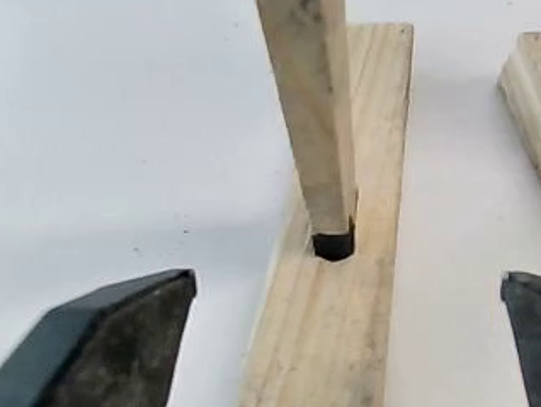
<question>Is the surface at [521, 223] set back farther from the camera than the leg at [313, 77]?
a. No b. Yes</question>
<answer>b.</answer>
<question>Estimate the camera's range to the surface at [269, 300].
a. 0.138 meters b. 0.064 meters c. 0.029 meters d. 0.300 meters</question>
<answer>a.</answer>
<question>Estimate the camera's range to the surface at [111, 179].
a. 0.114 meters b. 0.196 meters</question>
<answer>b.</answer>
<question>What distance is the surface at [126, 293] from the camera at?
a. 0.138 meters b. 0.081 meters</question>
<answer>b.</answer>
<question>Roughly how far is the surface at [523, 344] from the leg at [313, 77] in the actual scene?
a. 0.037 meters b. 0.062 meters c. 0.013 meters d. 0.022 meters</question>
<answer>b.</answer>
